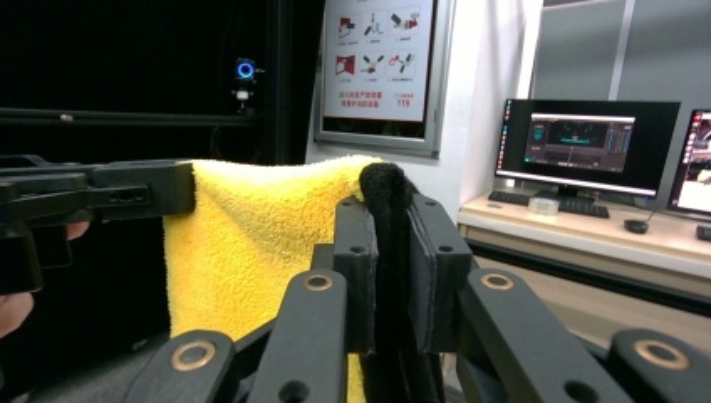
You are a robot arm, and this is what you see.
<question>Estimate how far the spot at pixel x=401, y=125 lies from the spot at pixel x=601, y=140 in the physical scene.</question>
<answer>Best guess: 0.80 meters.</answer>
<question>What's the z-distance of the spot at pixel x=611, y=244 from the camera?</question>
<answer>Maybe 1.12 meters.</answer>
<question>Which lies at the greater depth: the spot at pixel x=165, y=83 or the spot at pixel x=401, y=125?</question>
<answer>The farther one is the spot at pixel x=401, y=125.</answer>
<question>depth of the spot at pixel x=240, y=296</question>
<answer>0.16 meters.</answer>
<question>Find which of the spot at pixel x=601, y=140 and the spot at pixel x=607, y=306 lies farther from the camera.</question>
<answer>The spot at pixel x=601, y=140, by depth.</answer>
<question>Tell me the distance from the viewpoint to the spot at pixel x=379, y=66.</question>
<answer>About 1.50 meters.</answer>
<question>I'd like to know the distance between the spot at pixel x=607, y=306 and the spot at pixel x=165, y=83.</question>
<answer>Approximately 1.67 meters.</answer>
